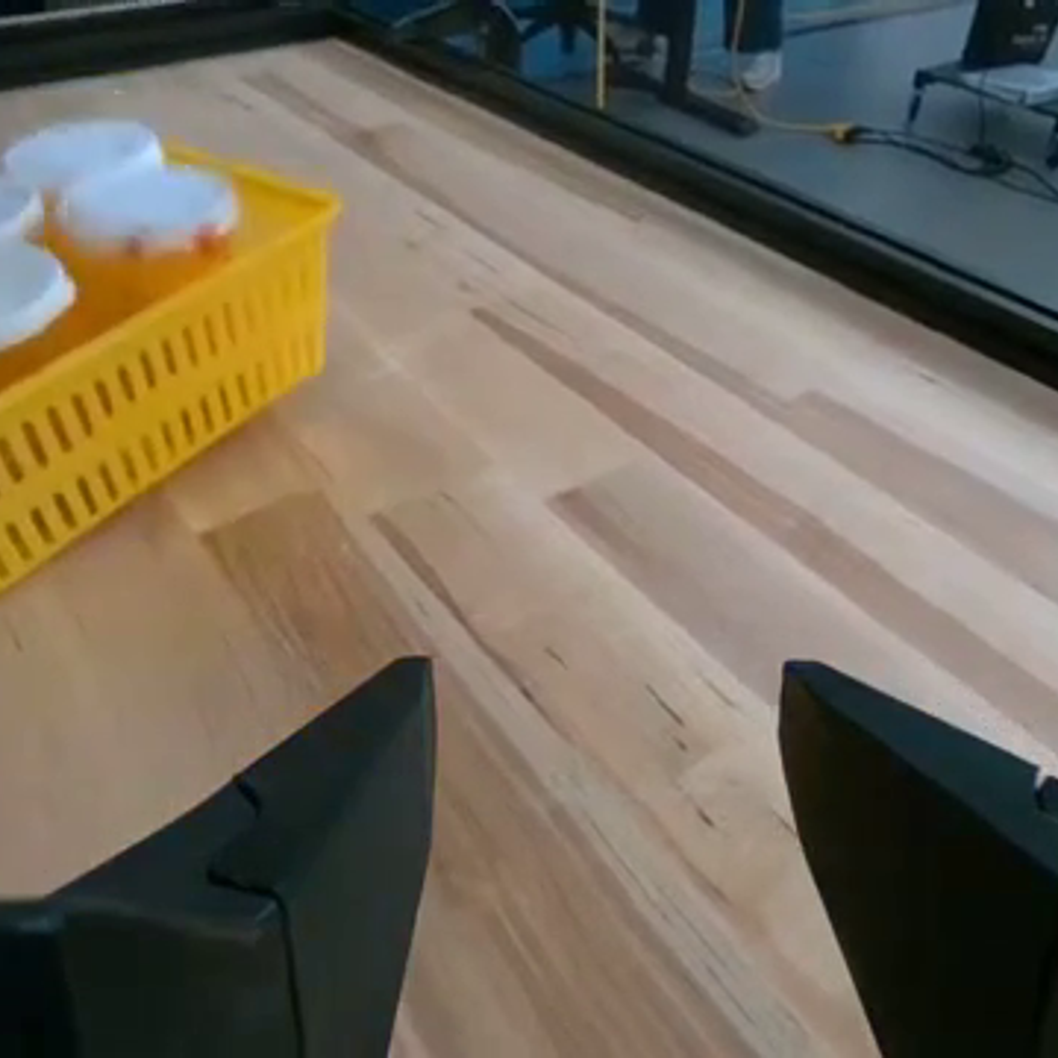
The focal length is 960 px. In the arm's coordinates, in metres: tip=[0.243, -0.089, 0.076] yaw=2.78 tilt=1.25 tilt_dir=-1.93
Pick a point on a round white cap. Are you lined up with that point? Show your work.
Round white cap: at (151, 210)
Going straight down, the gripper lands at: (607, 1045)
Offset right in the picture ≈ -0.118 m
Offset up in the picture ≈ 0.193 m
Picture right, in the arm's axes = (cos(yaw), sin(yaw)) = (cos(2.78), sin(2.78)) = (-0.935, 0.354)
Picture up, in the arm's axes = (-sin(yaw), cos(yaw)) = (-0.354, -0.935)
Move = offset right × picture right + offset up × picture up = -0.118 × (-0.935, 0.354) + 0.193 × (-0.354, -0.935) = (0.042, -0.222) m
Target = tip + move = (0.243, -0.089) + (0.042, -0.222) = (0.285, -0.311) m
Length of the move = √(0.042² + (-0.222)²) = 0.226 m
Lined up (within 0.02 m)? 0.226 ≥ 0.02, so no
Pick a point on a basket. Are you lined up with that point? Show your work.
Basket: at (16, 480)
Going straight down, the gripper lands at: (607, 1045)
Offset right in the picture ≈ -0.137 m
Offset up in the picture ≈ 0.115 m
Picture right, in the arm's axes = (cos(yaw), sin(yaw)) = (cos(2.78), sin(2.78)) = (-0.935, 0.354)
Picture up, in the arm's axes = (-sin(yaw), cos(yaw)) = (-0.354, -0.935)
Move = offset right × picture right + offset up × picture up = -0.137 × (-0.935, 0.354) + 0.115 × (-0.354, -0.935) = (0.087, -0.156) m
Target = tip + move = (0.243, -0.089) + (0.087, -0.156) = (0.330, -0.245) m
Length of the move = √(0.087² + (-0.156)²) = 0.179 m
Lined up (within 0.02 m)? 0.179 ≥ 0.02, so no
